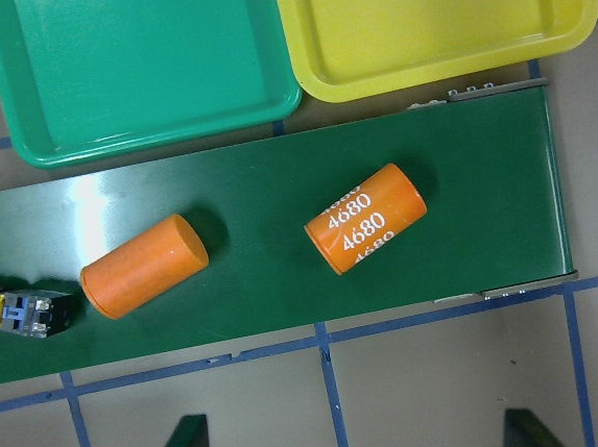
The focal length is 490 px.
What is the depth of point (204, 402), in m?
0.460
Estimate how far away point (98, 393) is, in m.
0.457
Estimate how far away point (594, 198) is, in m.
0.444
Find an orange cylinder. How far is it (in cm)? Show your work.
Position in the image: (167, 252)
Edges: (90, 299), (196, 236)
Size in the image = sqrt((196 - 90)^2 + (299 - 236)^2) = 123 px
True size ≈ 8.9 cm
Distance = focal length * true size / size in the image = 490 * 8.9 / 123 = 35.5 cm
